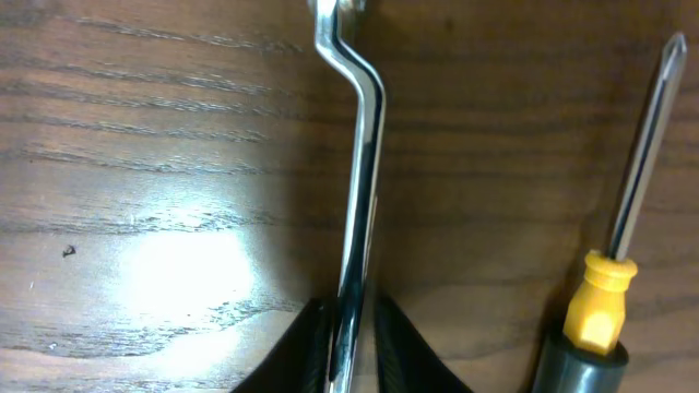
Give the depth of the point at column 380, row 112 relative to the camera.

0.080 metres.

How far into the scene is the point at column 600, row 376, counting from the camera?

0.087 metres.

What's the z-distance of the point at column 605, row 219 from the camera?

0.092 metres.

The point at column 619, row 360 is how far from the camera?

0.087 metres.

